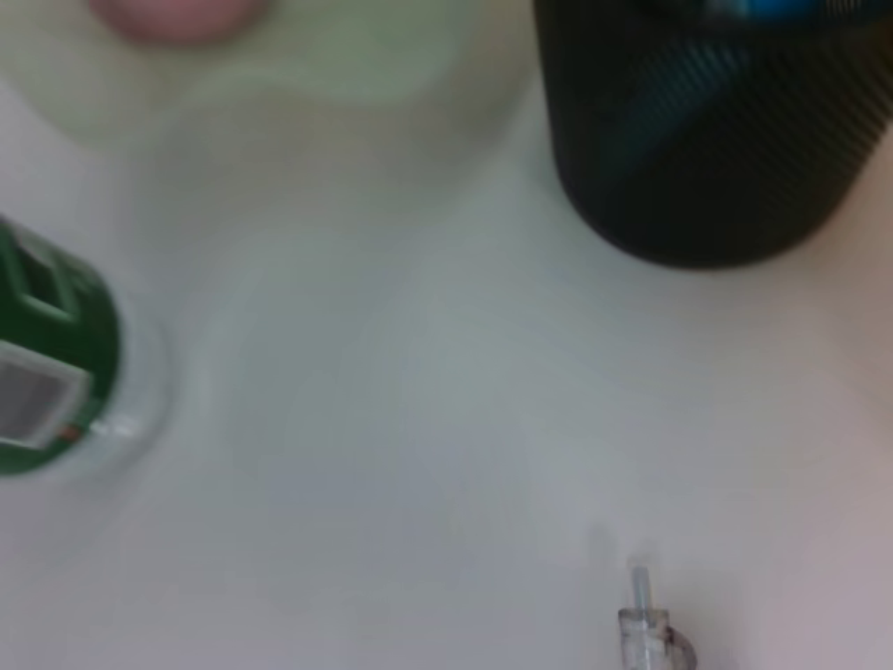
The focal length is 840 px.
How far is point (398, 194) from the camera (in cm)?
23.9
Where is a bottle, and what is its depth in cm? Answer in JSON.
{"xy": [85, 394], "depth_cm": 19.7}
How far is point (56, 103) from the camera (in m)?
0.267
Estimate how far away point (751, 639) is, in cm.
19.4
